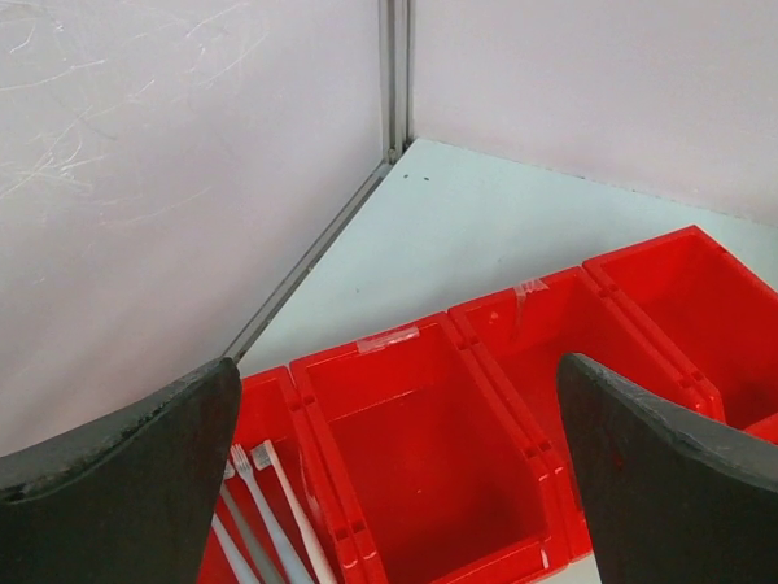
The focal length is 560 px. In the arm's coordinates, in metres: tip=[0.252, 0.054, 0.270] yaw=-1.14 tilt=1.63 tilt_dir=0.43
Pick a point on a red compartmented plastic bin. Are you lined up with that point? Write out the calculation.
Red compartmented plastic bin: pixel (433, 461)
Spot straight below the gripper: below the image
Error right in the image ≈ 0.021 m
Error up in the image ≈ 0.107 m
Image right, in the arm's axes = (cos(yaw), sin(yaw)) = (cos(-1.14), sin(-1.14)) = (0.418, -0.909)
Image up, in the arm's axes = (-sin(yaw), cos(yaw)) = (0.909, 0.418)
Move = error right · image right + error up · image up = 0.021 · (0.418, -0.909) + 0.107 · (0.909, 0.418) = (0.106, 0.026) m
New position = tip + move = (0.252, 0.054) + (0.106, 0.026) = (0.358, 0.080) m
Distance to move = √(0.106² + 0.026²) = 0.109 m
Lined up (within 0.02 m)? 0.109 ≥ 0.02, so no
